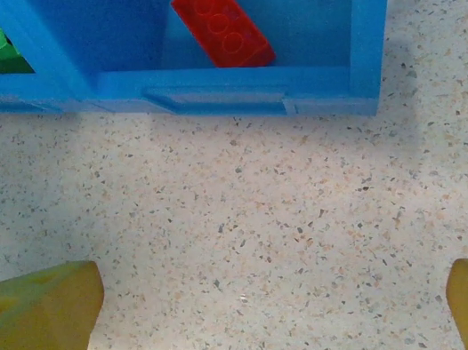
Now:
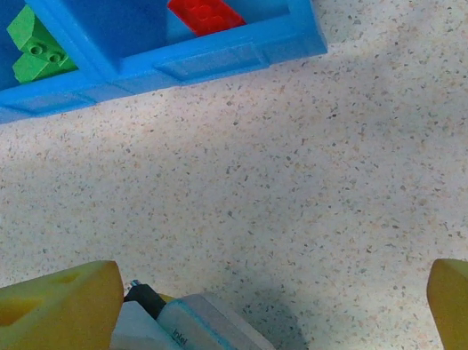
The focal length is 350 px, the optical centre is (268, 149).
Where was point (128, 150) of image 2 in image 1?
[97, 174]
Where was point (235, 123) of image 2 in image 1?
[238, 171]
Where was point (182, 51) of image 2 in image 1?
[187, 82]
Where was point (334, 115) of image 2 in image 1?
[365, 188]
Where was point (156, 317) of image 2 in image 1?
moved
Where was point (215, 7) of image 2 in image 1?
[235, 20]
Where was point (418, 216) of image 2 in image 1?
[453, 338]
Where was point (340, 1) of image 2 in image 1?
[394, 41]
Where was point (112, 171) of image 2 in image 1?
[74, 196]
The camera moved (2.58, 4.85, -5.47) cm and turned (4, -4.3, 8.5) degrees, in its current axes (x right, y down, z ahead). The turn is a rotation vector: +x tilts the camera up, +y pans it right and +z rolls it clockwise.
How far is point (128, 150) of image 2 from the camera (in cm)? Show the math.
Same point in image 1: (97, 174)
Lens distortion: small
Corrected for the turn = (97, 174) rotated by (-4, 4.3, -8.5) degrees = (134, 220)
Parallax in y = 220 - 150 = 70 px
Pixels from centre = 220 - 149 = 71 px
Depth = (focal length × move down - pixels from centre × move ahead) / parallax = (350 × 4.85 - 71 × (-5.47)) / 70 = (1697.5 - (-388.37)) / 70 = 2085.87 / 70 = 29.8 cm
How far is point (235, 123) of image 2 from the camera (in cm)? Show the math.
Same point in image 1: (238, 171)
Lens distortion: small
Corrected for the turn = (238, 171) rotated by (-4, 4.3, -8.5) degrees = (270, 198)
Parallax in y = 198 - 123 = 75 px
Pixels from centre = 198 - 149 = 49 px
Depth = (focal length × move down - pixels from centre × move ahead) / parallax = (350 × 4.85 - 49 × (-5.47)) / 75 = (1697.5 - (-268.03)) / 75 = 1965.53 / 75 = 26.2 cm
